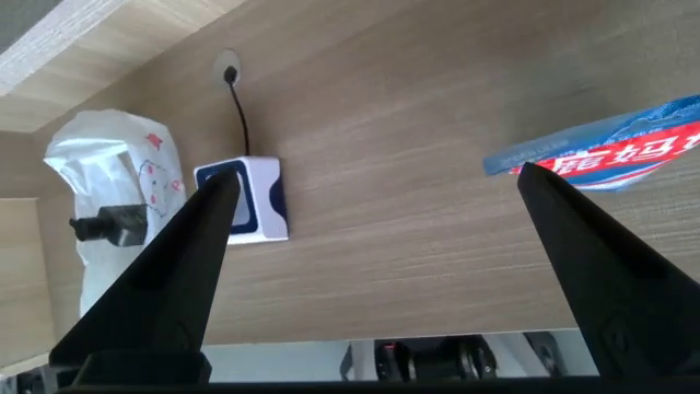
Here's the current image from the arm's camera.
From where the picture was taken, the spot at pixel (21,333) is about 70.6 cm away.
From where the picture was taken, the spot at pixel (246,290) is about 49.0 cm away.
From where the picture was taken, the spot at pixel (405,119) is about 39.6 cm away.
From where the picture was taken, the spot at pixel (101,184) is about 56.6 cm away.
